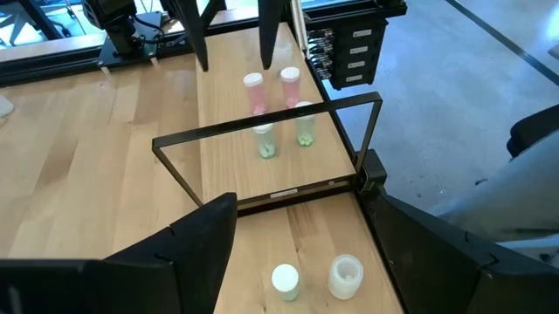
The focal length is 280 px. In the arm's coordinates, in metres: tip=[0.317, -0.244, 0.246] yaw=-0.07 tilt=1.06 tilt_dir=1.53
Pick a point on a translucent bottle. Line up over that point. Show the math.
Translucent bottle: at (266, 142)
Spot straight below the gripper: below the picture
Offset right in the picture ≈ -0.042 m
Offset up in the picture ≈ 0.223 m
Picture right, in the arm's axes = (cos(yaw), sin(yaw)) = (cos(-0.07), sin(-0.07)) = (0.998, -0.070)
Picture up, in the arm's axes = (-sin(yaw), cos(yaw)) = (0.070, 0.998)
Move = offset right · picture right + offset up · picture up = -0.042 · (0.998, -0.070) + 0.223 · (0.070, 0.998) = (-0.026, 0.225) m
Target = tip + move = (0.317, -0.244) + (-0.026, 0.225) = (0.291, -0.019) m
Length of the move = √((-0.026)² + 0.225²) = 0.226 m
Lined up before the move (within 0.02 m)? 0.226 ≥ 0.02, so no
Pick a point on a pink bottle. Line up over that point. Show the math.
Pink bottle: at (253, 81)
Spot straight below the gripper: below the picture
Offset right in the picture ≈ -0.057 m
Offset up in the picture ≈ 0.282 m
Picture right, in the arm's axes = (cos(yaw), sin(yaw)) = (cos(-0.07), sin(-0.07)) = (0.998, -0.070)
Picture up, in the arm's axes = (-sin(yaw), cos(yaw)) = (0.070, 0.998)
Move = offset right · picture right + offset up · picture up = -0.057 · (0.998, -0.070) + 0.282 · (0.070, 0.998) = (-0.037, 0.285) m
Target = tip + move = (0.317, -0.244) + (-0.037, 0.285) = (0.280, 0.041) m
Length of the move = √((-0.037)² + 0.285²) = 0.287 m
Lined up before the move (within 0.02 m)? 0.287 ≥ 0.02, so no
